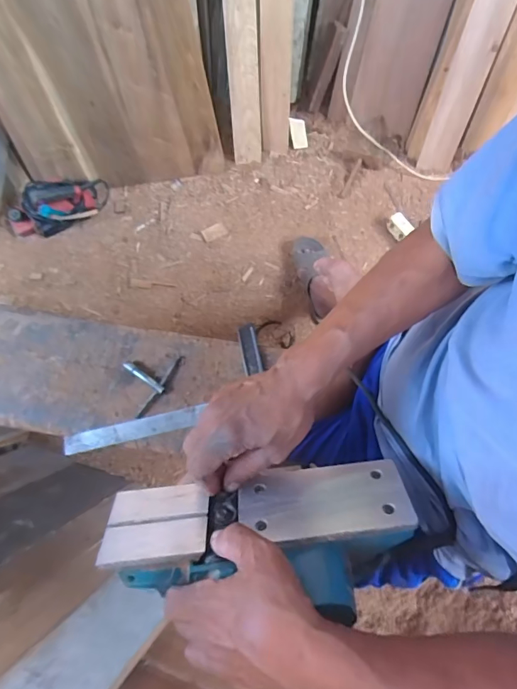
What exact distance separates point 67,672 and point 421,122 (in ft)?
5.12

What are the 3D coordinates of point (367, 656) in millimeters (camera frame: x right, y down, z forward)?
(76, 213, 312)

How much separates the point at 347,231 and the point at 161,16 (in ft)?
2.49

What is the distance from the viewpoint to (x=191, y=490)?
0.44 metres

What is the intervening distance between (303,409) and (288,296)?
0.95 m

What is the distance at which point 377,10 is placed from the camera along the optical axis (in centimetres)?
120.3

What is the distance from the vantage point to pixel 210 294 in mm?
1365

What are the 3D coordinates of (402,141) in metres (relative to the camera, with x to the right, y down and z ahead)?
(0.505, -0.711, 1.454)

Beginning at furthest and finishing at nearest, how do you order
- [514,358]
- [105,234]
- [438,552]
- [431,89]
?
1. [105,234]
2. [431,89]
3. [438,552]
4. [514,358]

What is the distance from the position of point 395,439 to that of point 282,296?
2.950ft

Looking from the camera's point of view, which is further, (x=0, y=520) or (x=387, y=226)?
(x=387, y=226)

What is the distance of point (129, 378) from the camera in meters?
0.68

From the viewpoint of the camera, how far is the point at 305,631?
1.026 ft

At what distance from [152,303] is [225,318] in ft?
0.78

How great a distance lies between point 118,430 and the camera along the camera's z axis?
66.0 centimetres

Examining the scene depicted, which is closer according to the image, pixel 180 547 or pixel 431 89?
pixel 180 547

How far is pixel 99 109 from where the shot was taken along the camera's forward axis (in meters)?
1.29

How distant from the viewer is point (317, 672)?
30.5 centimetres

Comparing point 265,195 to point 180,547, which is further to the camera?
point 265,195

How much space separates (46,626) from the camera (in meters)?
0.67

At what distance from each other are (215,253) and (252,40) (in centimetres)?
60.9

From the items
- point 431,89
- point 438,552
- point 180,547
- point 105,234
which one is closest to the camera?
point 180,547

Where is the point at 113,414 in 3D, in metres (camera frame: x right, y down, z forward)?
(-0.211, 0.100, 0.669)
